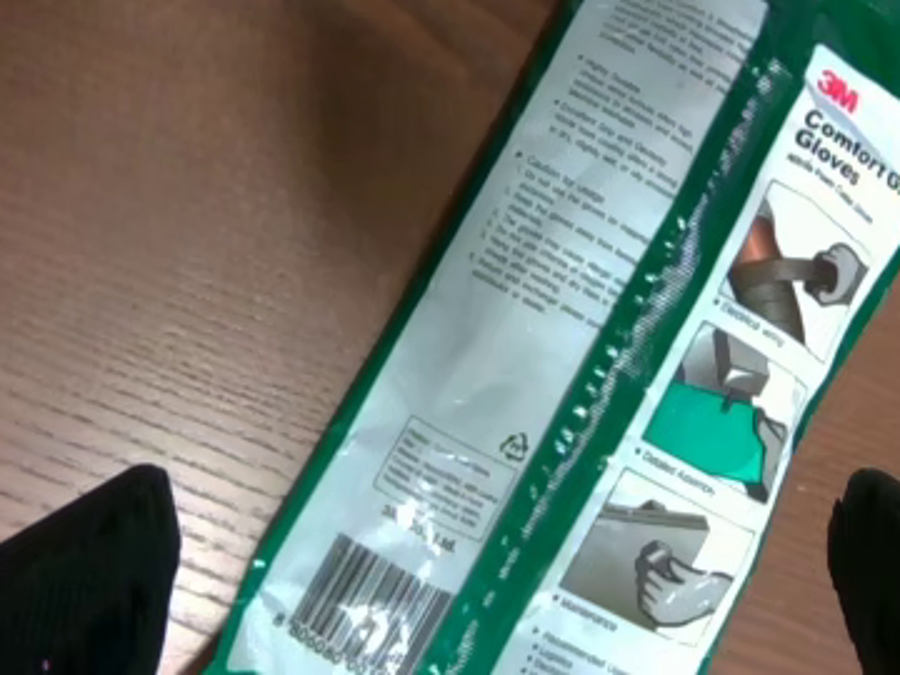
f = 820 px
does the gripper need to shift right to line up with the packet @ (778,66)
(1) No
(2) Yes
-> (2)
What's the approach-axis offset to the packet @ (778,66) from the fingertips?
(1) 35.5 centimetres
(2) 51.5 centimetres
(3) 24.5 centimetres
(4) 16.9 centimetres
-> (4)
